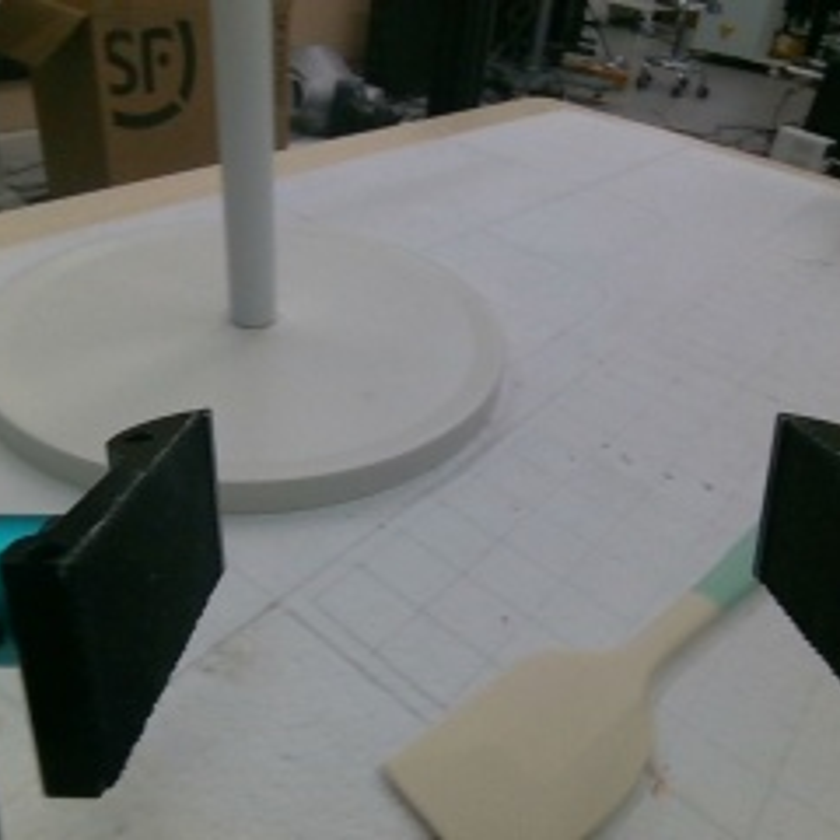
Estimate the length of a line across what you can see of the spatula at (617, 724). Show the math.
True size ≈ 3.5 cm
Edges: (569, 651), (648, 770)
Apparent size = sqrt((648 - 569)^2 + (770 - 651)^2) = 143 px
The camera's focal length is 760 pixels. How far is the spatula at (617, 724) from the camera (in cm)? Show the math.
Depth = focal length * true size / apparent size = 760 * 3.5 / 143 = 18.6 cm
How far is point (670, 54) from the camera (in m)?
4.857
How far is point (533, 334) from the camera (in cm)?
35.4
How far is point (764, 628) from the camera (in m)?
0.223
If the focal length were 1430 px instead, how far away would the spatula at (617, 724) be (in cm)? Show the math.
Depth = focal length * true size / apparent size = 1430 * 3.5 / 143 = 35.0 cm
